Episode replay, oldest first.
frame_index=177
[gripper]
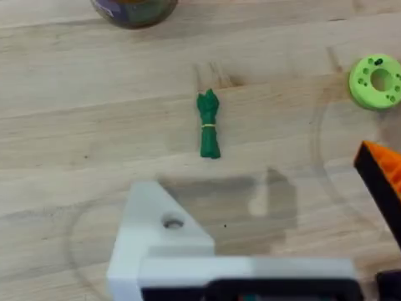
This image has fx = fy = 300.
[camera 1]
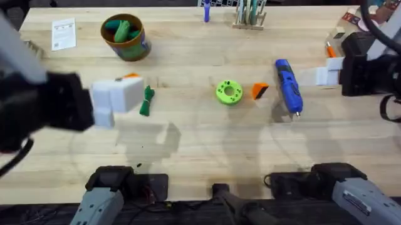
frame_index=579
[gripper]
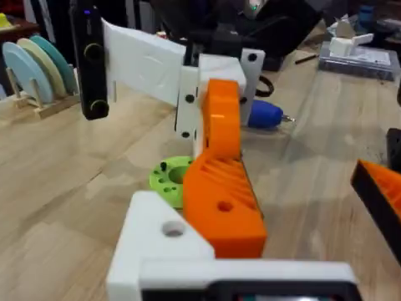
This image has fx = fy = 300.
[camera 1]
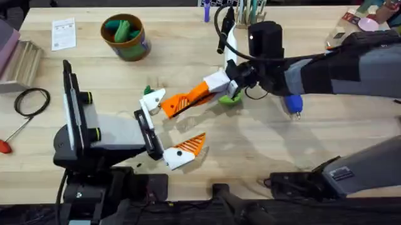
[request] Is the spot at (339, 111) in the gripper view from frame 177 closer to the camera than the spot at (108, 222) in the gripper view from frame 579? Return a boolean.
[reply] false
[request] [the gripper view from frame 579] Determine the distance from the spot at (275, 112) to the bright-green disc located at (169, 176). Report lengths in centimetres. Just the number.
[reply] 22.3
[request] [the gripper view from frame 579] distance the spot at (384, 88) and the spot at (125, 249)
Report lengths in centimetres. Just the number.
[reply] 75.8
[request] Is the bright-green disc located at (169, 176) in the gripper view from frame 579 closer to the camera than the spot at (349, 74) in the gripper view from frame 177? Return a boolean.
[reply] true
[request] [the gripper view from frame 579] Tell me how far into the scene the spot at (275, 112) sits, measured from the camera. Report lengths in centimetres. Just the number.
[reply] 51.7
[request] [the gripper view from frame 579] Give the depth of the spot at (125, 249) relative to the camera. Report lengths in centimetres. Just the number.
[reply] 13.7
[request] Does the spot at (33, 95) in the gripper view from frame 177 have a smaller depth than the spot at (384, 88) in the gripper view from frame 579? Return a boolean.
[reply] true
